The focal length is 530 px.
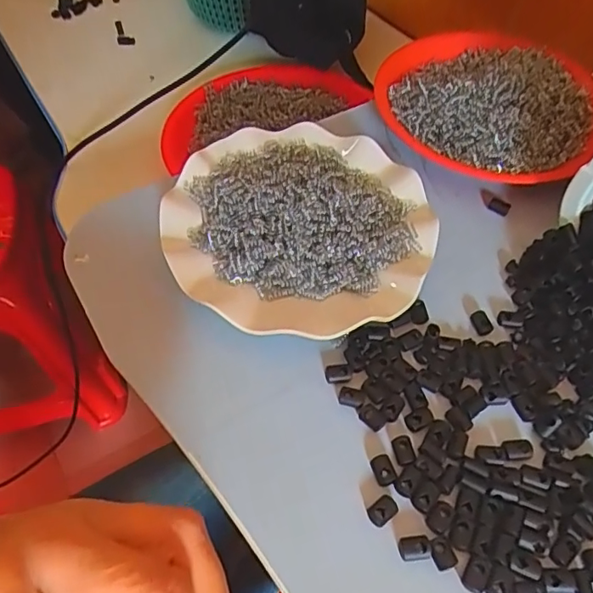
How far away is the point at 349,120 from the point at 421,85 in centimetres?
6.5

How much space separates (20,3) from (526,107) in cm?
66.3

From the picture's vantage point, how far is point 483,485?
280mm

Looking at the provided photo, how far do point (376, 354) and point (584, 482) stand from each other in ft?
0.424

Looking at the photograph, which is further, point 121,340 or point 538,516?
point 121,340

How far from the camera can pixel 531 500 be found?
276 mm

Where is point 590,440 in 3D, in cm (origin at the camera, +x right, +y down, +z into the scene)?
(16.6, 8.1, 29.7)

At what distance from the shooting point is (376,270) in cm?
34.2

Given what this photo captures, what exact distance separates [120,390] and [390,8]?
0.753 meters

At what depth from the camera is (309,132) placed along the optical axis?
40.5 cm

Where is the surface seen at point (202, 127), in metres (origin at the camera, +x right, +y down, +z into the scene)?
(-0.095, -0.171, 0.532)

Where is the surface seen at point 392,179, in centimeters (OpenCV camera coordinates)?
(7.0, -8.6, 38.6)

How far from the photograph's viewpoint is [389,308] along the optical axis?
1.054 ft

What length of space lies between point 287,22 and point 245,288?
391 mm

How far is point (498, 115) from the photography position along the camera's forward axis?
0.411 metres

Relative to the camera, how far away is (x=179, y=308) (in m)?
0.360

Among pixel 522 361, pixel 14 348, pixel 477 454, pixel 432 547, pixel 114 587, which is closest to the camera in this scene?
pixel 114 587

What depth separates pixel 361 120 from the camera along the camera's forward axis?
460mm

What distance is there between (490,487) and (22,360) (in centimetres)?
104.3

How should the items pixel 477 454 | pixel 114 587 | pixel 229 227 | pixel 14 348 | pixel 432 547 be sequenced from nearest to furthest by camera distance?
pixel 114 587 → pixel 432 547 → pixel 477 454 → pixel 229 227 → pixel 14 348

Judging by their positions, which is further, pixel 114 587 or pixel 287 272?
pixel 287 272

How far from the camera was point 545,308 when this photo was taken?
34.0 cm

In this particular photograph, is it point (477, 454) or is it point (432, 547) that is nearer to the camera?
point (432, 547)
